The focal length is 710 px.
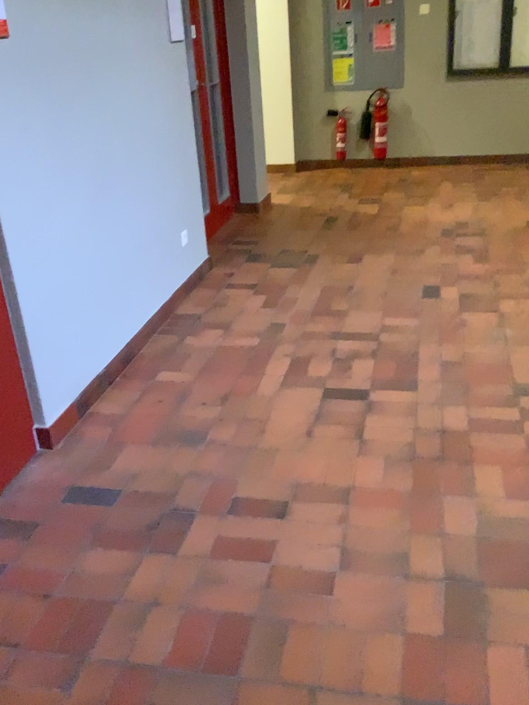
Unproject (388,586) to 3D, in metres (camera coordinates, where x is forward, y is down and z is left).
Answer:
(2.03, 0.66, -0.35)

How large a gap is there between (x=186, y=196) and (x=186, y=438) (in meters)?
1.86

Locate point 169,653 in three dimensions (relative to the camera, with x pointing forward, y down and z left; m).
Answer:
(1.88, 0.78, 0.25)

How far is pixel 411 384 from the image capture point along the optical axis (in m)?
3.10

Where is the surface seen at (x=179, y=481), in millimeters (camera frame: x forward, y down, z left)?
(2571, 461, 302)

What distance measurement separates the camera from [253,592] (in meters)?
2.06

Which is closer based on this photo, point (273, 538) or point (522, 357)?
point (273, 538)

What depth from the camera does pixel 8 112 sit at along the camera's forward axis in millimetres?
2456

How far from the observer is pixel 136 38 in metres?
3.45

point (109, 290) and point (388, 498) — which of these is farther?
point (109, 290)

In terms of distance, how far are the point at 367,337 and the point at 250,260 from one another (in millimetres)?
1466

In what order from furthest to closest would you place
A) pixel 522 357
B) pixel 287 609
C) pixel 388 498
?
1. pixel 522 357
2. pixel 388 498
3. pixel 287 609

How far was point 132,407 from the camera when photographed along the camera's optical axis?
3.06 meters

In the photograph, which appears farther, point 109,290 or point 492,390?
point 109,290

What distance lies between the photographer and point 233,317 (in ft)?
12.9

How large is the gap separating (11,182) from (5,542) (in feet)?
3.99

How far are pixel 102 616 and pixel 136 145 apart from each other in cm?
229

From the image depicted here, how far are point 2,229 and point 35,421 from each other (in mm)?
738

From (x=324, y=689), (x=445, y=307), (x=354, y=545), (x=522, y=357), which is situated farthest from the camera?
(x=445, y=307)

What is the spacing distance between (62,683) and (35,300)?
1375 millimetres

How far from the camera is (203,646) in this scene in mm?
1895

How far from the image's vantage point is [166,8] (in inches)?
149

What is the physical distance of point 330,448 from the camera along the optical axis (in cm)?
270
